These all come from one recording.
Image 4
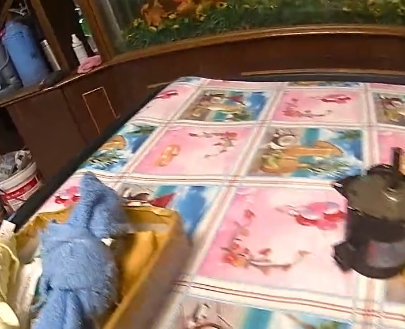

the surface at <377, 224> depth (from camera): 21 cm
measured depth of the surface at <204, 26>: 131 cm
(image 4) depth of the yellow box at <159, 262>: 24 cm
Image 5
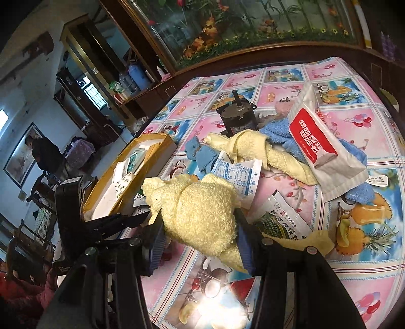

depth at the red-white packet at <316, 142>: 13 cm
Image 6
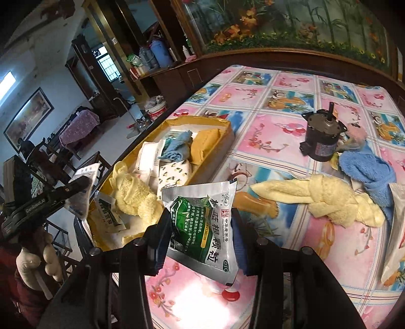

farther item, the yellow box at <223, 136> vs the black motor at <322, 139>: the yellow box
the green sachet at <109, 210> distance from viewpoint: 22 cm
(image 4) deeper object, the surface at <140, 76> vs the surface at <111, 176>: the surface at <140, 76>
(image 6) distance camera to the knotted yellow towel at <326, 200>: 13 cm
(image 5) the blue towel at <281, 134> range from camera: 19 cm
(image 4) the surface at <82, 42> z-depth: 149 cm
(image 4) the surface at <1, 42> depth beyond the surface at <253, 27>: 25 cm
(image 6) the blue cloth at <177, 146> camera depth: 26 cm
